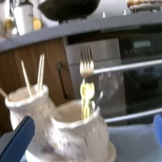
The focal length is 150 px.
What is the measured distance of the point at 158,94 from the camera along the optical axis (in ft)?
1.940

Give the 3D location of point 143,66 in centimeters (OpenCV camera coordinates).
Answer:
(23.2, -5.1, 52.2)

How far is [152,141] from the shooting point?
0.271 meters

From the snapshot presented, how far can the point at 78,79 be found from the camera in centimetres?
59.3

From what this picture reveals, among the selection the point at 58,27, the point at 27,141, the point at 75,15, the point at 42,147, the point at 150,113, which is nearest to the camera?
the point at 27,141

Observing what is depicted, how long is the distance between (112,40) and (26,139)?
50.9 cm

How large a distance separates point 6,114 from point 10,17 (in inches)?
30.67

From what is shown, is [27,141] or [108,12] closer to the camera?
[27,141]

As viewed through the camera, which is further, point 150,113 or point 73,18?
point 73,18

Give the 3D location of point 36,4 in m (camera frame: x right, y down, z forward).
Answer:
(-0.363, -0.592, 1.041)

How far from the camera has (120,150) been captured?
0.902ft

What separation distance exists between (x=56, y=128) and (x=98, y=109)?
2.71 inches

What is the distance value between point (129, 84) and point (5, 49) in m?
0.529

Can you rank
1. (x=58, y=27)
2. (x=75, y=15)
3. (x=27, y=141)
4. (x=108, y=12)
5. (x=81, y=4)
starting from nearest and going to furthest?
1. (x=27, y=141)
2. (x=58, y=27)
3. (x=81, y=4)
4. (x=75, y=15)
5. (x=108, y=12)

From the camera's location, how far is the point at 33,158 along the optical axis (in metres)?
0.268

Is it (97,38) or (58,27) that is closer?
(58,27)

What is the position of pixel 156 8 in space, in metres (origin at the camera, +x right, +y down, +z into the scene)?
(0.415, -0.401, 0.694)

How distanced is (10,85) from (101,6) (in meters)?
0.844

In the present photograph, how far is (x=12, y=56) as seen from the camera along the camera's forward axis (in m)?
0.585

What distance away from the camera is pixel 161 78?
57.1 centimetres

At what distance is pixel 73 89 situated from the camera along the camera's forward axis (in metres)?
0.606

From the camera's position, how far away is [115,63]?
0.568 m

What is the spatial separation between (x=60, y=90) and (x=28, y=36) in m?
0.250
